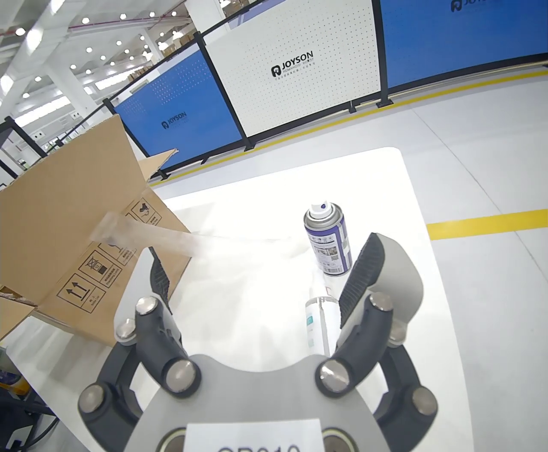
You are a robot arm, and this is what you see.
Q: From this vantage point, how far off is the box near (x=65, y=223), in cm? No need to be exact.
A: 24 centimetres
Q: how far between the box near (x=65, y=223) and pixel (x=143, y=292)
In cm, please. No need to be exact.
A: 25 centimetres
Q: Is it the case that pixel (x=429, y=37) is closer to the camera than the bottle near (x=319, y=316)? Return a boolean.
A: False
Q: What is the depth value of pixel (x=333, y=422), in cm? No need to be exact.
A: 5 centimetres
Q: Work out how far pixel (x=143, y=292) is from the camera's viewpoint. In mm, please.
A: 87 millimetres
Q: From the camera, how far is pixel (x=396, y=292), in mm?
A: 76 millimetres
